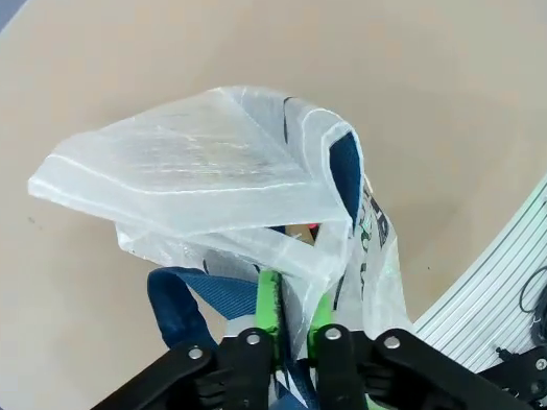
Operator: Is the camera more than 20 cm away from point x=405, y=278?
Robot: Yes
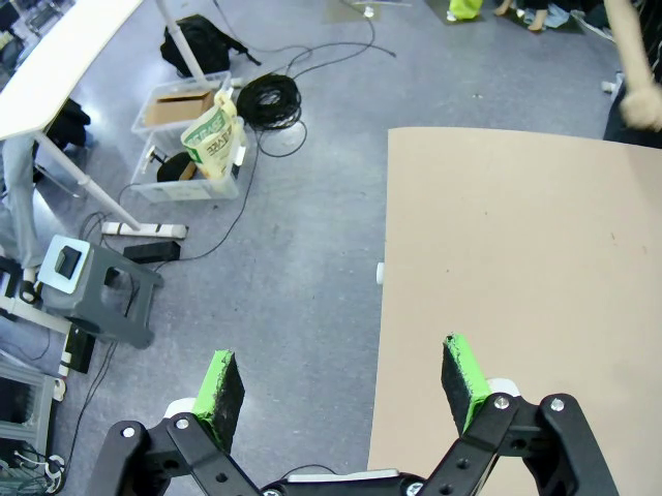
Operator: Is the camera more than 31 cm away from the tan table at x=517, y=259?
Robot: Yes
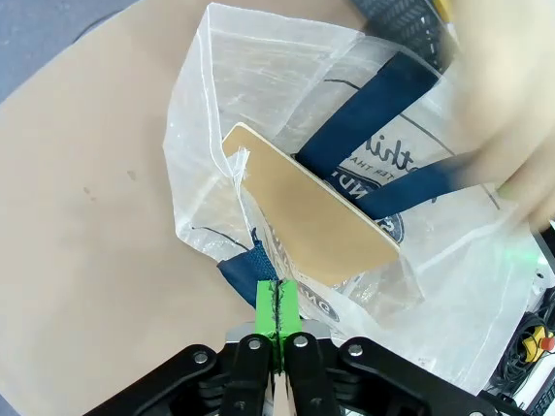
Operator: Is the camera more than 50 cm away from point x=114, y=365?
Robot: No
